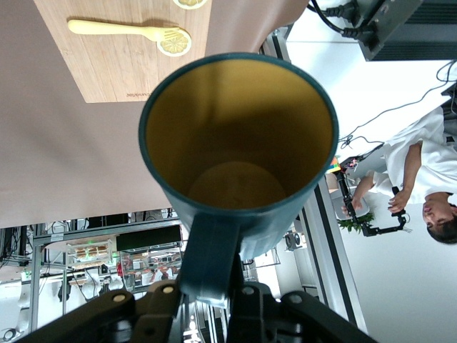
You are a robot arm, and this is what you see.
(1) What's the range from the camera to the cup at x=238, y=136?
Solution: 17.9 centimetres, roughly.
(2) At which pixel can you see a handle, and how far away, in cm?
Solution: x=211, y=250, 10.6 centimetres
